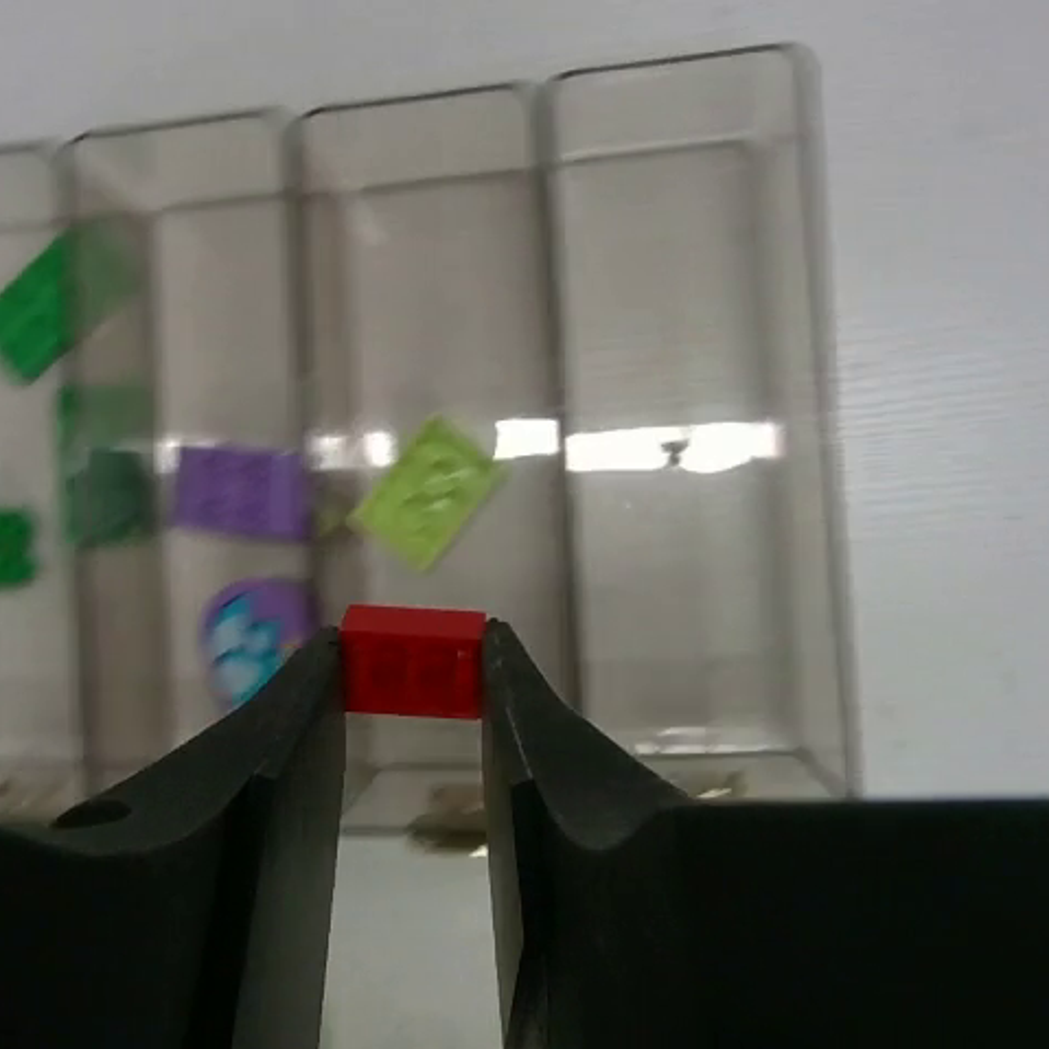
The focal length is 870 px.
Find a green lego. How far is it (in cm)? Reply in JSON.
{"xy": [421, 504], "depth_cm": 30.1}
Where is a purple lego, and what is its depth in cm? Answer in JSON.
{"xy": [239, 491], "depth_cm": 31.1}
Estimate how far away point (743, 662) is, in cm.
30.7
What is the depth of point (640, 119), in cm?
30.5
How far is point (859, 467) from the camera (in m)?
0.30
